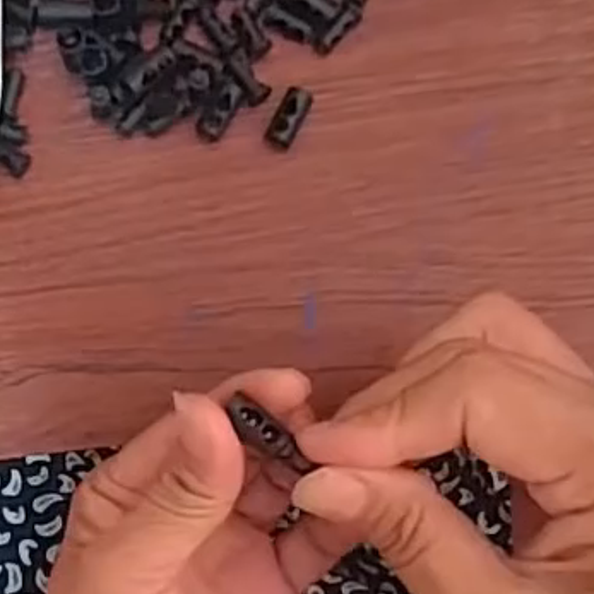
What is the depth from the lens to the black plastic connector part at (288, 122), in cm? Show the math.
Opposite edges: (304, 88), (272, 149)
True span across the view ≈ 2.3 cm
Span in the image = sqrt((304 - 272)^2 + (149 - 88)^2) = 69 px
Focal length ≈ 960 px
Distance from the camera = focal length * true span / span in the image = 960 * 2.3 / 69 = 32.0 cm
